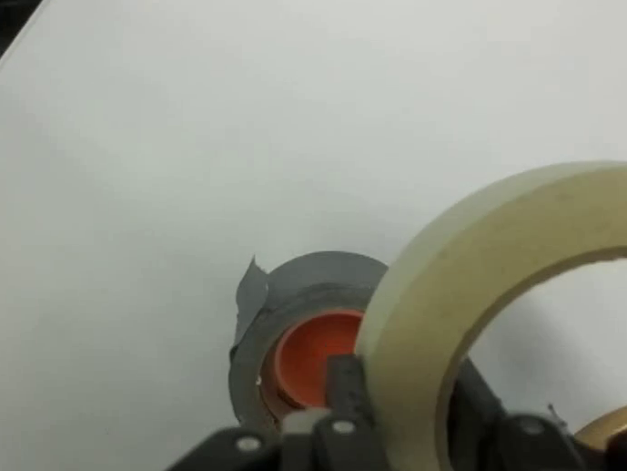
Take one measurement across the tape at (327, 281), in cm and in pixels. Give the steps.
Actual size ≈ 8.8 cm
Edge pixels: (231, 398), (331, 251)
Size in pixels = √((331 - 231)² + (398 - 251)²) = 178 px
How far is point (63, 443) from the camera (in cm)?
37.9
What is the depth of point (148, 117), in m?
0.318
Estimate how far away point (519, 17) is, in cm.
30.1
